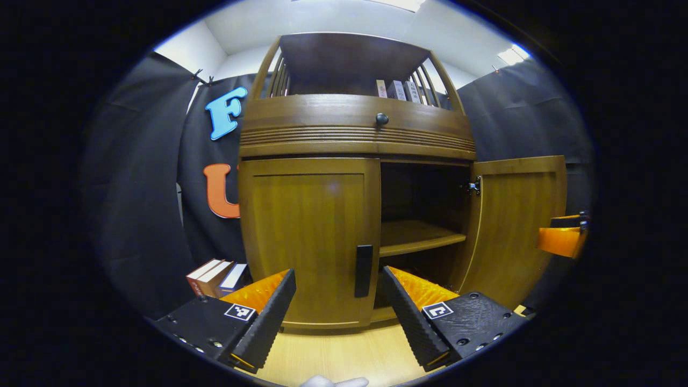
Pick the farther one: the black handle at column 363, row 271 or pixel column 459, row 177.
pixel column 459, row 177
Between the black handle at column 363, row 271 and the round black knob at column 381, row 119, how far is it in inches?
13.1 inches
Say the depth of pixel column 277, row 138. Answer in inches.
11.1 inches
